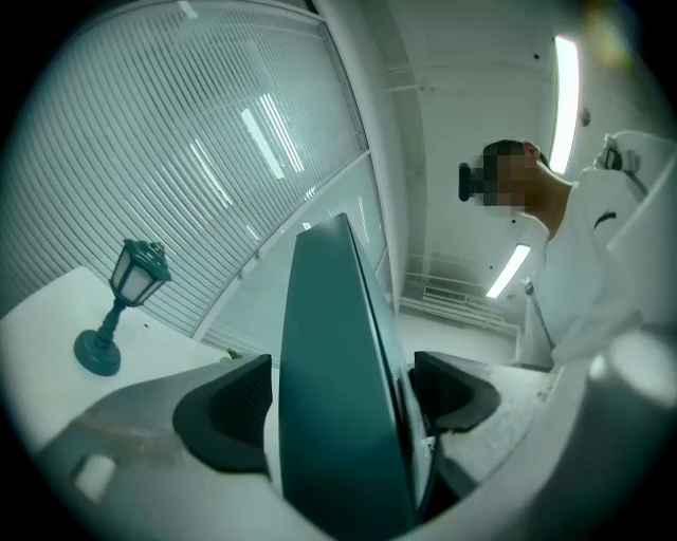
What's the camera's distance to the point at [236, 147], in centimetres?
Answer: 38.4 cm
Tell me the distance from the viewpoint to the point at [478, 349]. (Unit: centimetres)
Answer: 234.1 cm
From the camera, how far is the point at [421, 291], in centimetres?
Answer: 311.3 cm
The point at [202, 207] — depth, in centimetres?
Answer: 36.0 cm
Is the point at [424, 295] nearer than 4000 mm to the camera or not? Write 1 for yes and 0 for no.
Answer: 1
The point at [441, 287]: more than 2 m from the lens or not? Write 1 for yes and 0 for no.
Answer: 1
